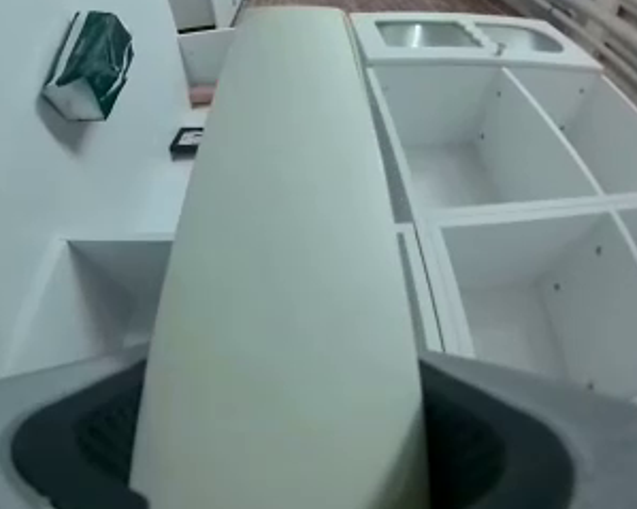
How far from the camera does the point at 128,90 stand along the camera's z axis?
0.57m

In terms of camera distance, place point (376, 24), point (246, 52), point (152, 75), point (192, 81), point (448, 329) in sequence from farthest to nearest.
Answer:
1. point (192, 81)
2. point (376, 24)
3. point (152, 75)
4. point (448, 329)
5. point (246, 52)

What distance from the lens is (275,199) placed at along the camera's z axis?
0.336ft

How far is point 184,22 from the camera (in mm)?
1247

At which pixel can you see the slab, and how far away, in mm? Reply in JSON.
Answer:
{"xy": [286, 337], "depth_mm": 86}

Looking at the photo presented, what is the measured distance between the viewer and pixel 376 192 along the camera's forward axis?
105 mm

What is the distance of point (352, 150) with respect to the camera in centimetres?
10.9

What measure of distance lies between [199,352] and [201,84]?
43.57 inches

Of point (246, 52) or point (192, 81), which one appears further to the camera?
point (192, 81)

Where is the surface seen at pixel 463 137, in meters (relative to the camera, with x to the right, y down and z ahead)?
(0.410, -0.309, 0.820)

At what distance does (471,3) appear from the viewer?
171.4 centimetres

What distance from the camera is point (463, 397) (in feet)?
0.26

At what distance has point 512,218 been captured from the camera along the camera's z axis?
41.9 cm

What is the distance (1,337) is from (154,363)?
1.414ft

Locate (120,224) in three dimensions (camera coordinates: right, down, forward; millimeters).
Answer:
(-407, -48, 593)

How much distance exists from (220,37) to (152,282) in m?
0.76

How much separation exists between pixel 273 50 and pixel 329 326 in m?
0.12
